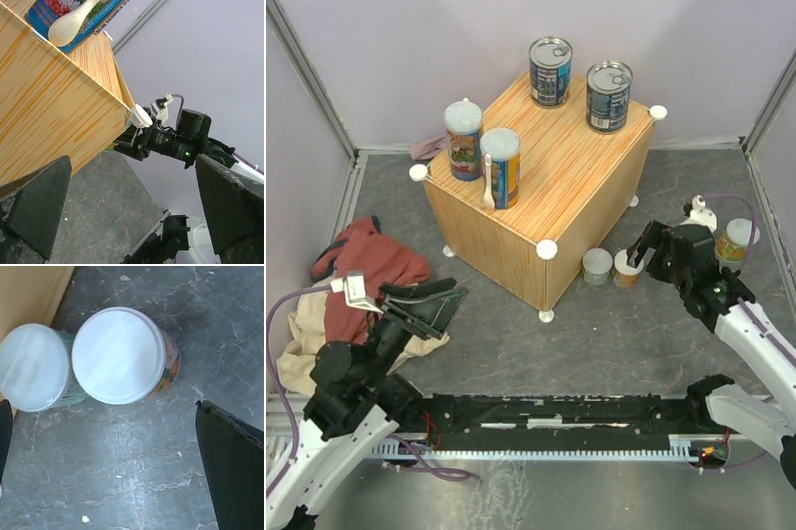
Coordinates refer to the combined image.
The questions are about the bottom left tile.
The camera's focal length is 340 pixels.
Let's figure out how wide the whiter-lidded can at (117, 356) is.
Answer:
6.6 centimeters
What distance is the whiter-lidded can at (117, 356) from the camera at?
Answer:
22.5 centimeters
